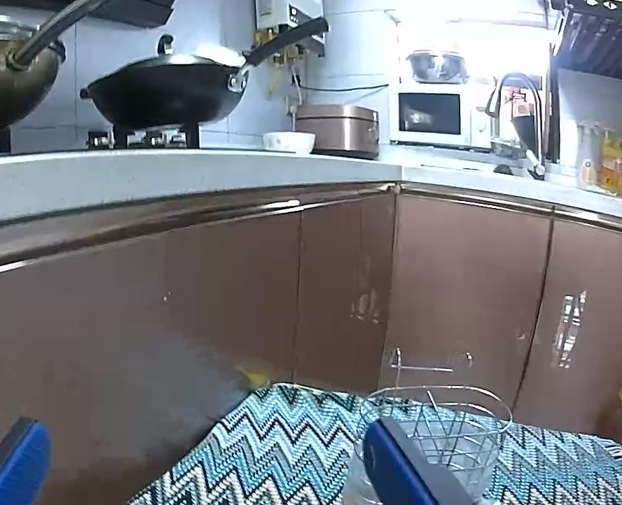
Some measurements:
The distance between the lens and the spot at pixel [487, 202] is 1.094 m.
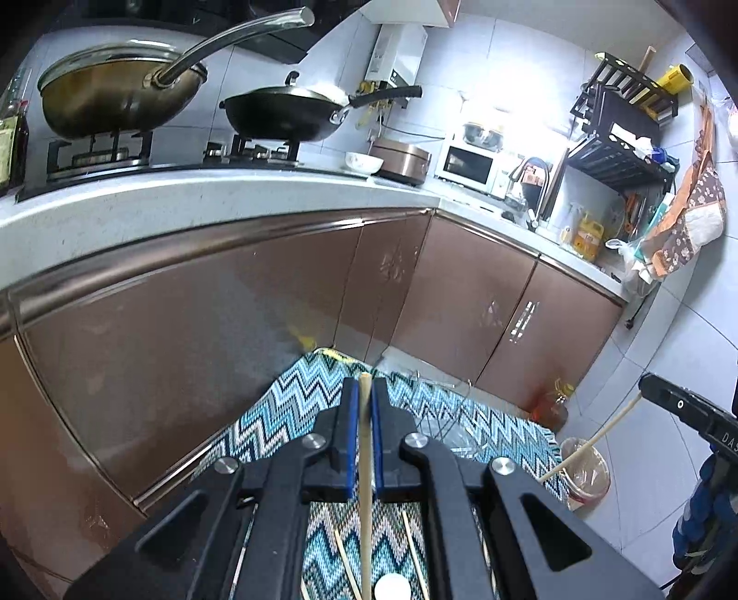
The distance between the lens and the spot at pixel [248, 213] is 0.272 m.
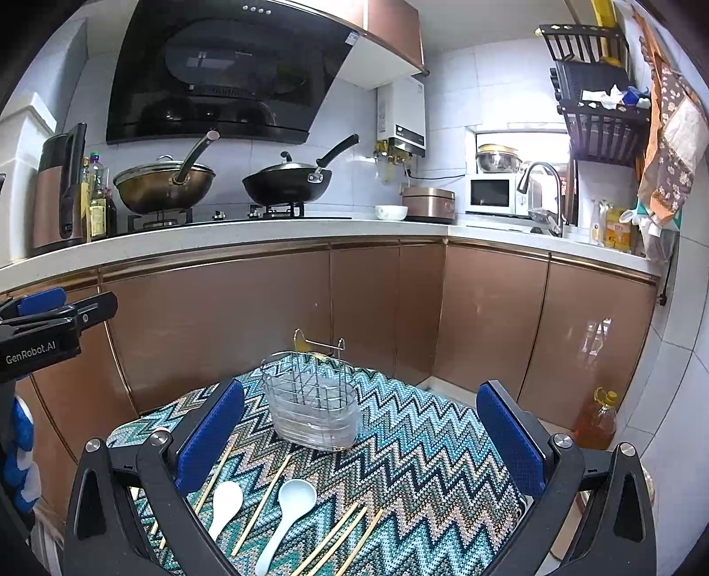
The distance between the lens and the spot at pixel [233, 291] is 0.547 m.
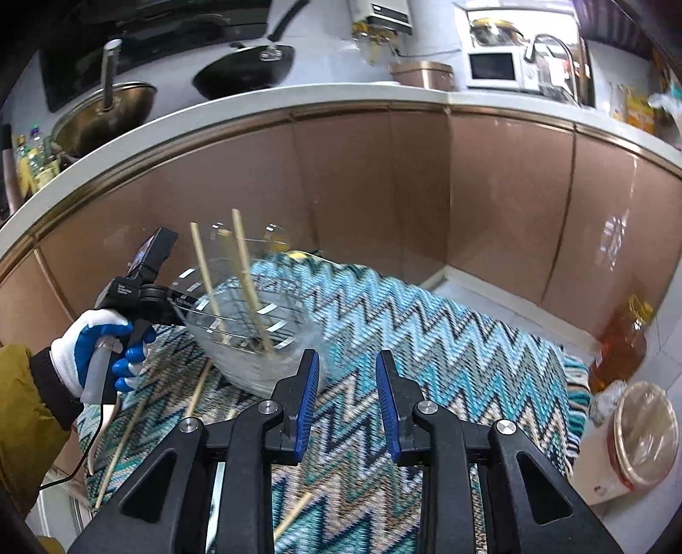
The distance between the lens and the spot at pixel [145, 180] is 0.313 m.
